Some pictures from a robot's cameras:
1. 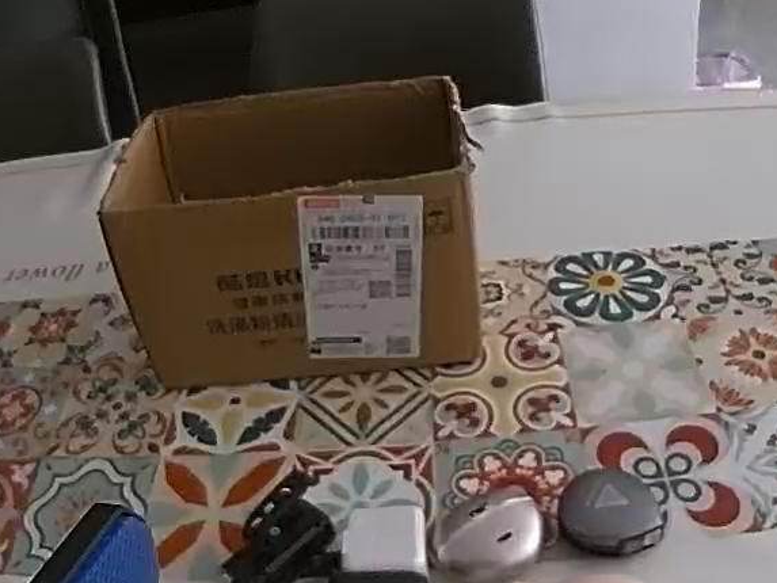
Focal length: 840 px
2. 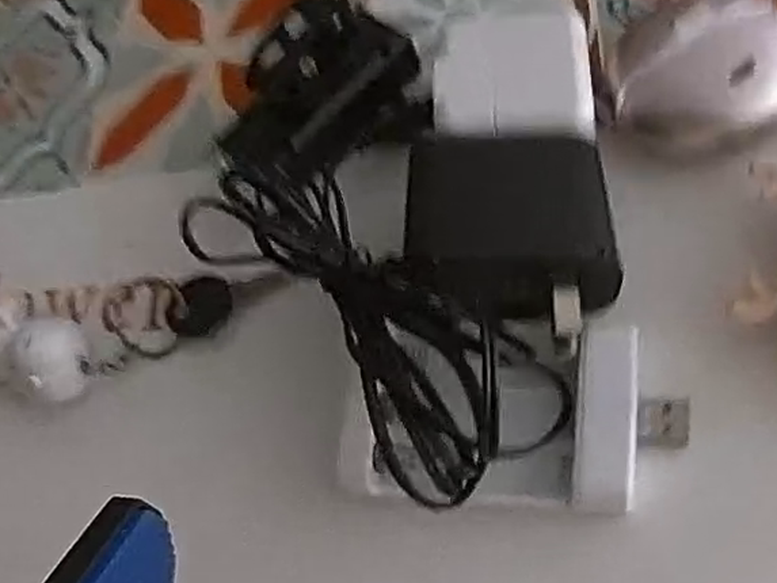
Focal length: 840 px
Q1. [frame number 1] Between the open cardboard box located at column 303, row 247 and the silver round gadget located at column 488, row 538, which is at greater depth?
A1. The open cardboard box

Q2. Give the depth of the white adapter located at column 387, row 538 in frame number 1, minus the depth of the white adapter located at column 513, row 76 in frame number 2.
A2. 19.9 centimetres

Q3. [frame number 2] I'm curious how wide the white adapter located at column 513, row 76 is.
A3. 4.5 centimetres

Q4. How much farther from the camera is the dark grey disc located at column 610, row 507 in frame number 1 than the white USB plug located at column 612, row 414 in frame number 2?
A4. 23.9 centimetres

